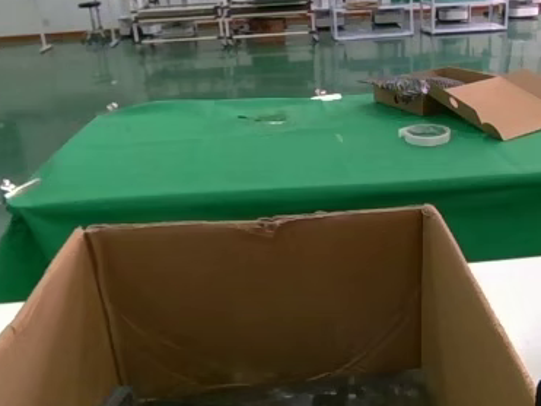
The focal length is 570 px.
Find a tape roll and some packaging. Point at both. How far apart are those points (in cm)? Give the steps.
Tape roll: at (425, 133), depth ≈ 109.0 cm
Packaging: at (512, 104), depth ≈ 115.7 cm
Offset in the image plane ≈ 20.1 cm
Depth offset = 115.7 − 109.0 = 6.7 cm
Distance = √(offset in the image plane² + depth offset²) = √(20.1² + 6.7²) = 21.2 cm
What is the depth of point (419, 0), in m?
6.450
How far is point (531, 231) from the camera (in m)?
0.917
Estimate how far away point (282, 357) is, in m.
0.429
